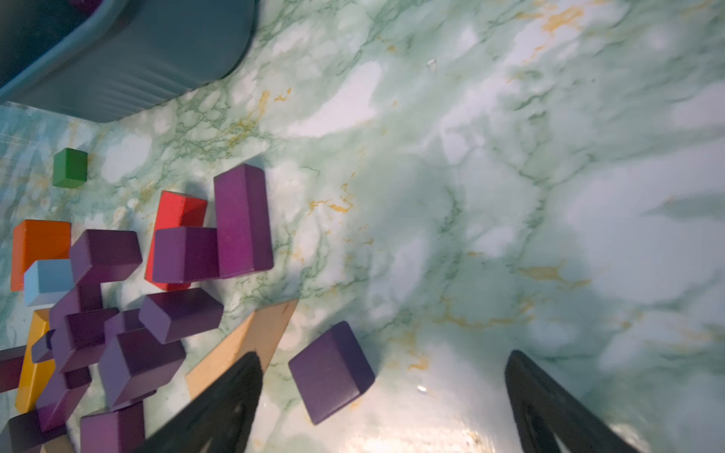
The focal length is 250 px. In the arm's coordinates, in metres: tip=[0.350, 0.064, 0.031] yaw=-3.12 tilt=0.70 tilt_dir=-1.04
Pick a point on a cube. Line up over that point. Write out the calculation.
Cube: at (332, 371)
Where the gripper would land: (397, 346)
Gap right in the picture ≈ -0.025 m
Gap up in the picture ≈ -0.008 m
Picture right, in the arm's axes = (cos(yaw), sin(yaw)) = (cos(-3.12), sin(-3.12)) = (-1.000, -0.022)
Picture up, in the arm's axes = (-sin(yaw), cos(yaw)) = (0.022, -1.000)
Move = gap right × picture right + gap up × picture up = -0.025 × (-1.000, -0.022) + (-0.008) × (0.022, -1.000) = (0.025, 0.009) m
Goal = tip + move = (0.350, 0.064) + (0.025, 0.009) = (0.375, 0.073) m
Distance to move = √(0.025² + 0.009²) = 0.027 m
Lined up before moving (within 0.02 m)? 0.027 ≥ 0.02, so no
